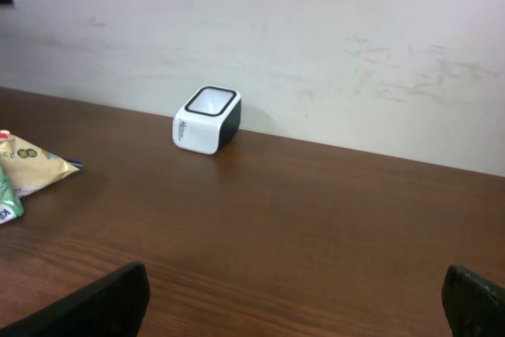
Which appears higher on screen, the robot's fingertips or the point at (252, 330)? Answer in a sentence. The robot's fingertips are higher in the picture.
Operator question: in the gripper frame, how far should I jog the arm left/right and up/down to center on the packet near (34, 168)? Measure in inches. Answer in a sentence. Shift 12.2 inches left and 3.0 inches down.
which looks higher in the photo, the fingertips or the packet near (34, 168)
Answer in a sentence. The packet near (34, 168) is higher in the photo.
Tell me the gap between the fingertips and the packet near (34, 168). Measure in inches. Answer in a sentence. The gap is 15.9 inches.
